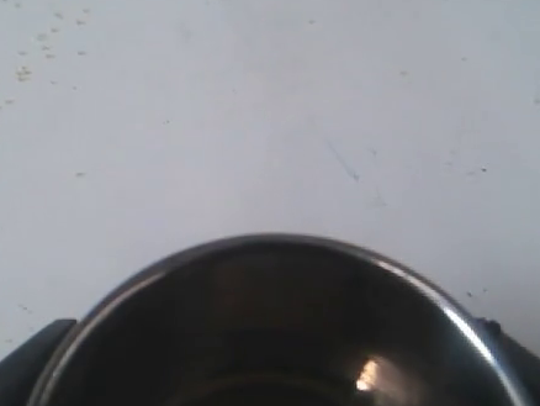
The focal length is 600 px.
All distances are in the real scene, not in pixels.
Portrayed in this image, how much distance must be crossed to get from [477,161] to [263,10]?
0.312 ft

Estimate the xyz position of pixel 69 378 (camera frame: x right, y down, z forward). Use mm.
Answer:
(-30, 26, 92)

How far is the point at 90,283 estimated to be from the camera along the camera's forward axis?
17.0 cm

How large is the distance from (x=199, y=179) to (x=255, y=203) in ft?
0.064

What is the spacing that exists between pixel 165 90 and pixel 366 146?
2.75 inches

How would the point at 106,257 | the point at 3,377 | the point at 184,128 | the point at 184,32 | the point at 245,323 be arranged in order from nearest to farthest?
the point at 3,377, the point at 245,323, the point at 106,257, the point at 184,128, the point at 184,32

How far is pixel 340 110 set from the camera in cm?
20.3

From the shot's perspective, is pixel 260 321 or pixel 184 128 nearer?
pixel 260 321

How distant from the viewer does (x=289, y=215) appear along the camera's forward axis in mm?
183

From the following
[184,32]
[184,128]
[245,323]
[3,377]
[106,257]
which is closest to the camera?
[3,377]

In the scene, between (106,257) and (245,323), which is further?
(106,257)

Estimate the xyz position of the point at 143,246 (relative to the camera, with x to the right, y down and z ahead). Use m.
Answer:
(-0.037, 0.013, 0.177)

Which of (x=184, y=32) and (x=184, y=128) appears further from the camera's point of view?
(x=184, y=32)

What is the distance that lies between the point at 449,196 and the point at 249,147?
0.064 meters

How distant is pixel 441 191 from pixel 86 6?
14.4 cm

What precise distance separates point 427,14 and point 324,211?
94 mm

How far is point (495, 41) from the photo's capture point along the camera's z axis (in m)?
0.221

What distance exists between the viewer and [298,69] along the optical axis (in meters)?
0.211

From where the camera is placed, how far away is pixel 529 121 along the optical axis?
0.203m

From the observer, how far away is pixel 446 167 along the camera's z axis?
193mm

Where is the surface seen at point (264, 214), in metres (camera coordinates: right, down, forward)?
(-0.002, 0.003, 0.183)

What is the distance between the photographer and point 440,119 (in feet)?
0.665

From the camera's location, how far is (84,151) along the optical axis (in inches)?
7.56
